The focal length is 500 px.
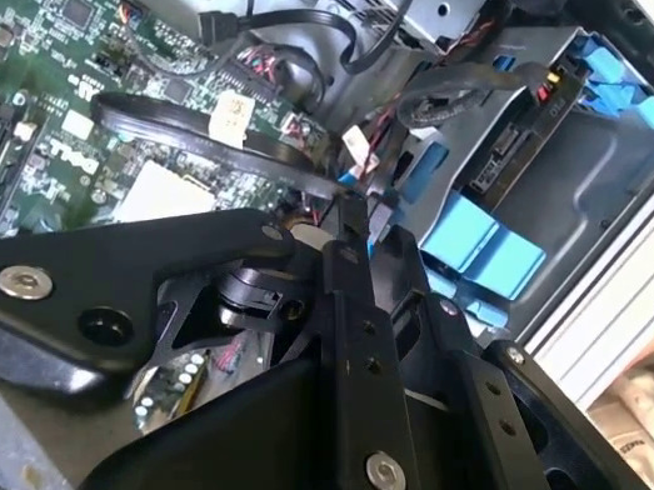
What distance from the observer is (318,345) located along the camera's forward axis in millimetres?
94

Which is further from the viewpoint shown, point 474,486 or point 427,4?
point 427,4

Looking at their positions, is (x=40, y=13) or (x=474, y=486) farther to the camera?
(x=40, y=13)

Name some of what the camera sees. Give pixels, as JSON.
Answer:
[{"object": "black flat disk wire", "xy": [209, 134]}]

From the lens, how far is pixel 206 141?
0.16 metres

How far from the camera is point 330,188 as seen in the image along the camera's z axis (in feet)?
0.51

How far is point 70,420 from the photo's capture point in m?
0.07

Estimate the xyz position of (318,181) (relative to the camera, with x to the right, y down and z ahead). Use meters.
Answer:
(-0.003, -0.020, 0.156)

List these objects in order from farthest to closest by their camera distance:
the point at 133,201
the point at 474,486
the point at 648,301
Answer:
1. the point at 648,301
2. the point at 133,201
3. the point at 474,486

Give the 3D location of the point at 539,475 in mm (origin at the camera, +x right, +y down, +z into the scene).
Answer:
(32, 35, 72)

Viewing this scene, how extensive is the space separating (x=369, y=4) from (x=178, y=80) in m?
0.12

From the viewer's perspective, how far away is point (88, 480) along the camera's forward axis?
0.06 metres

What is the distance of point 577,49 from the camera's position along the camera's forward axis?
180mm

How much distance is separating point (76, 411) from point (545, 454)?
0.08 metres

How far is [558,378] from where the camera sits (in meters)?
0.46

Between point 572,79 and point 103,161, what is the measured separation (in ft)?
0.81

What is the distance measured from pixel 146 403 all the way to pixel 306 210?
0.19 metres

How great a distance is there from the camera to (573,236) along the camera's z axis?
22.3cm
